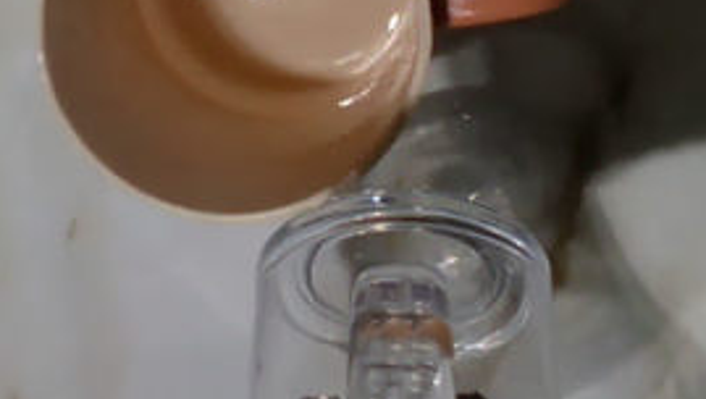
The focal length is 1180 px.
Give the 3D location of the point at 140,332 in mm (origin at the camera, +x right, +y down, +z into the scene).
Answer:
(-70, 44, 387)

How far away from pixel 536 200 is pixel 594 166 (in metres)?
0.02

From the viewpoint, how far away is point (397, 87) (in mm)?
270

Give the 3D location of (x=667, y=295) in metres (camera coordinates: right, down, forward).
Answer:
(0.091, 0.028, 0.365)

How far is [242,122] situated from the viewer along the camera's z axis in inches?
12.26

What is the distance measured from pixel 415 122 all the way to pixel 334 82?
31mm

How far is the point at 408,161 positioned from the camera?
0.36 metres

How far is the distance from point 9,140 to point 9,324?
2.59 inches

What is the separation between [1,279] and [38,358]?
1.20 inches

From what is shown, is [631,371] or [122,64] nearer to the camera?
[122,64]

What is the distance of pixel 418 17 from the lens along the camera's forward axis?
0.24m

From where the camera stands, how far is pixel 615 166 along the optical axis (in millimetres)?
352

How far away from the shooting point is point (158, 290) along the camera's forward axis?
38.1 cm

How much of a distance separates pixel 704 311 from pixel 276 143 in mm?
145

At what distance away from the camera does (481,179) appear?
1.173ft

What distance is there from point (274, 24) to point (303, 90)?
0.02 m

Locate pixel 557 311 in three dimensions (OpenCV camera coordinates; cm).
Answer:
(6.1, 3.3, 37.0)

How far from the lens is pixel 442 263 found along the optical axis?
0.649ft

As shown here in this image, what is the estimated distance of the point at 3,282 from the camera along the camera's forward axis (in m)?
0.39
